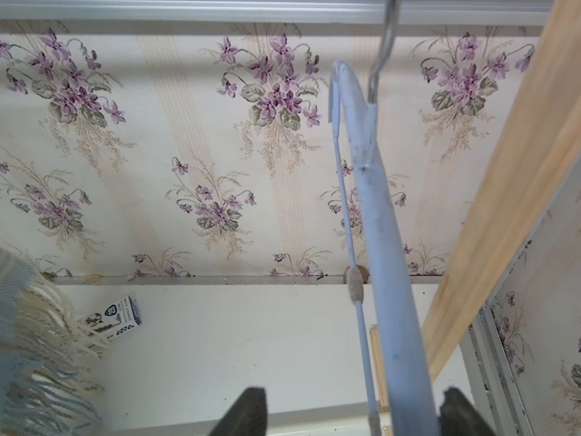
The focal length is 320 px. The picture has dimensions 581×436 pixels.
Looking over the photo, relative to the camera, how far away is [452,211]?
1.442ft

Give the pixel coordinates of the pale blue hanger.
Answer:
(380, 237)

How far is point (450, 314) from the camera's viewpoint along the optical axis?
6.91 inches

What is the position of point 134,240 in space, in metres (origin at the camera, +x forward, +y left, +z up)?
(0.555, 0.240, -0.035)

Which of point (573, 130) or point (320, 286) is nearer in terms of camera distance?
point (573, 130)

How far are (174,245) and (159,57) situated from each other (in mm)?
278

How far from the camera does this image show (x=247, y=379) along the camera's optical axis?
0.439m

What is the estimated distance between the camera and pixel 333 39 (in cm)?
31.8

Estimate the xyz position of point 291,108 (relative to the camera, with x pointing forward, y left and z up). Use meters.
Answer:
(0.376, -0.005, 0.119)

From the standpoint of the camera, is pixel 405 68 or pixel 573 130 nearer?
pixel 573 130

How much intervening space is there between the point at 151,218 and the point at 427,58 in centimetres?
43.5

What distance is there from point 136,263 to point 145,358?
0.543 feet

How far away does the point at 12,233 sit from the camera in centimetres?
57.1

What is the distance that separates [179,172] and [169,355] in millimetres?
239

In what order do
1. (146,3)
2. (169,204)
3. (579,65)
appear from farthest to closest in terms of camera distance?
(169,204), (146,3), (579,65)

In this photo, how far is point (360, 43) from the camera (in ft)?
1.037

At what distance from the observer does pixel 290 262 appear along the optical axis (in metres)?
0.551

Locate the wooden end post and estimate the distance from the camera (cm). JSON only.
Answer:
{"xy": [551, 140], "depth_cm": 9.1}

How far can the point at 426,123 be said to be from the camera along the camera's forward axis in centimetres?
35.8
